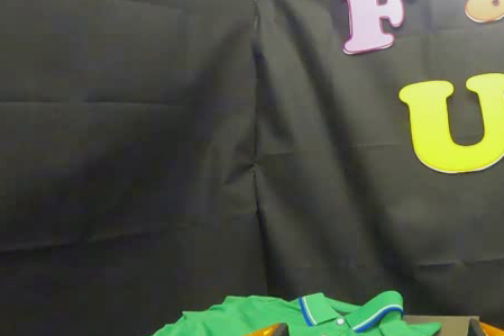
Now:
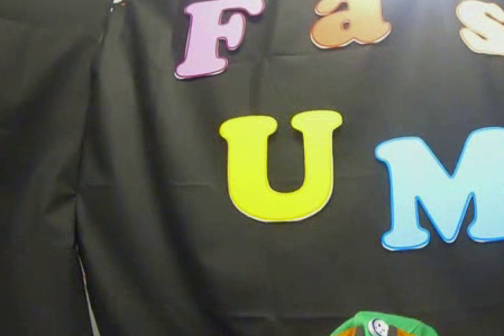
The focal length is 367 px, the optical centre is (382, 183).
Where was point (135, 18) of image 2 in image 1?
[285, 4]
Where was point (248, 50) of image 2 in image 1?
[411, 26]
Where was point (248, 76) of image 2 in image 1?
[417, 49]
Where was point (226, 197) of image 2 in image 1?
[411, 153]
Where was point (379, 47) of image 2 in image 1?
out of view
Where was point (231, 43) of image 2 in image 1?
[394, 21]
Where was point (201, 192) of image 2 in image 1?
[386, 151]
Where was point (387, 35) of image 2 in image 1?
out of view
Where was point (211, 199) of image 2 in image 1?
[397, 156]
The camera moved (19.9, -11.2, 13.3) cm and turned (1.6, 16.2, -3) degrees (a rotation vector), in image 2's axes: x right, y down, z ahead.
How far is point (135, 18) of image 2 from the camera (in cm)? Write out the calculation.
In image 1: (285, 4)
Lens distortion: too large to triangulate
Depth ≈ 88.1 cm
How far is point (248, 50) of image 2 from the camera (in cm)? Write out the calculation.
In image 1: (411, 26)
Lens distortion: too large to triangulate
Depth ≈ 94.1 cm
